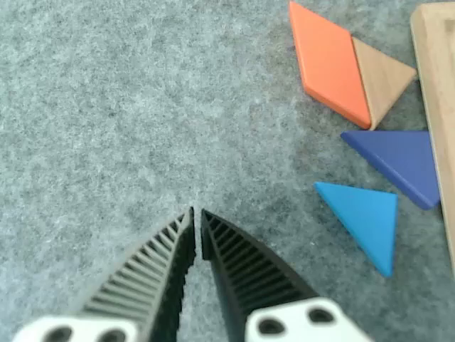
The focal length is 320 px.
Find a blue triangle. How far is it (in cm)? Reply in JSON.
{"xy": [363, 217], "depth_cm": 13.1}
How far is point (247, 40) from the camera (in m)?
0.166
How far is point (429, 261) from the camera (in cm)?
13.0
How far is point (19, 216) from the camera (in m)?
0.164
